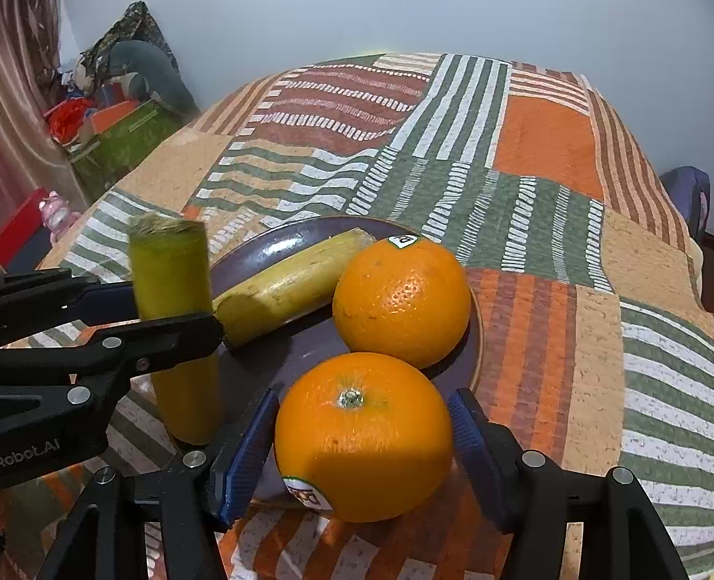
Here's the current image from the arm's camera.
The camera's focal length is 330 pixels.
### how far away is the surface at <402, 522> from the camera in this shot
4.3 inches

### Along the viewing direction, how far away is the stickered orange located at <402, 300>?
5.3 inches

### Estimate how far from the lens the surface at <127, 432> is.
6.1 inches

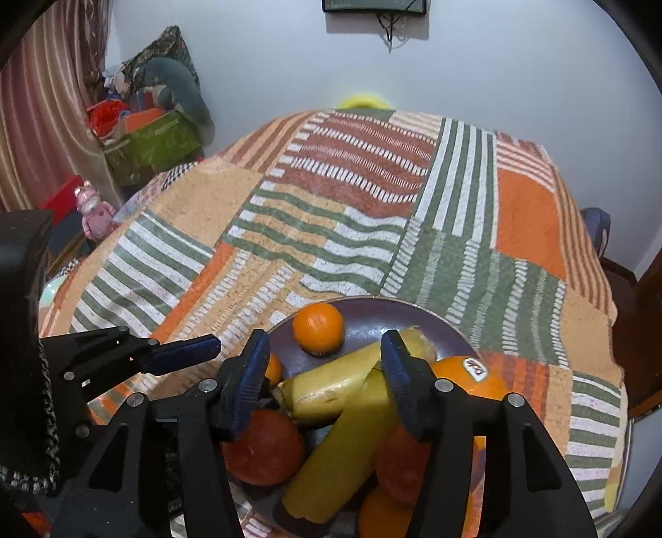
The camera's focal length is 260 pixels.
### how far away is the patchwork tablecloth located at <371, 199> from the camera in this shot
11.6 inches

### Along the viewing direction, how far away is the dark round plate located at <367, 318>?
7.7 inches

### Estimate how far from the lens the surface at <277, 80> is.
36.4 inches

